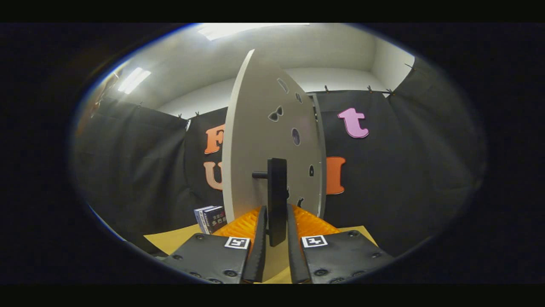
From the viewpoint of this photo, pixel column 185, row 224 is 1058 mm away.
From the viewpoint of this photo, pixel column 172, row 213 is 1025 mm away.
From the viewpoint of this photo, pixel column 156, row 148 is 971 mm away.
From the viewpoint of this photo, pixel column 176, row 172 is 1156 mm away.
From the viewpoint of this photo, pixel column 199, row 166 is 1181 mm away.
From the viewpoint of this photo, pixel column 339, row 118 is 895 mm away.
